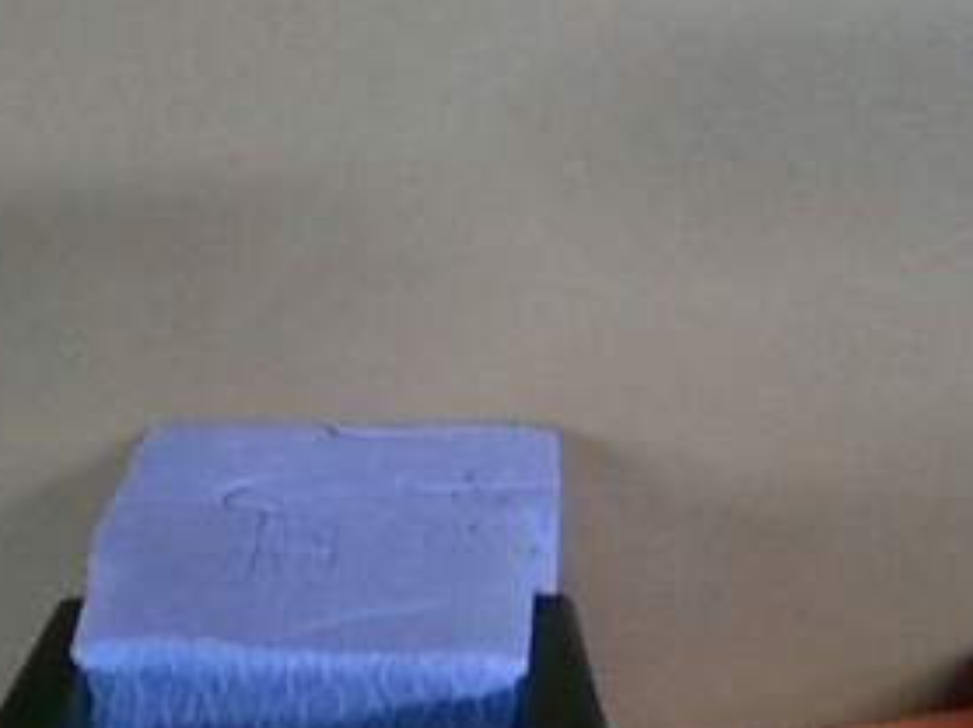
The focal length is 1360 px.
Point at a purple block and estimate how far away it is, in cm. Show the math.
Pixel: (267, 537)
Edges: (95, 540), (553, 552)
Size in the image = sqrt((553 - 95)**2 + (552 - 540)**2) = 458 px
True size ~ 5.3 cm
Depth = focal length * true size / size in the image = 1360 * 5.3 / 458 = 15.7 cm
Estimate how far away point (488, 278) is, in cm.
18.9
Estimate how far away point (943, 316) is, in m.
0.188
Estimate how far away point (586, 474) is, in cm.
19.4
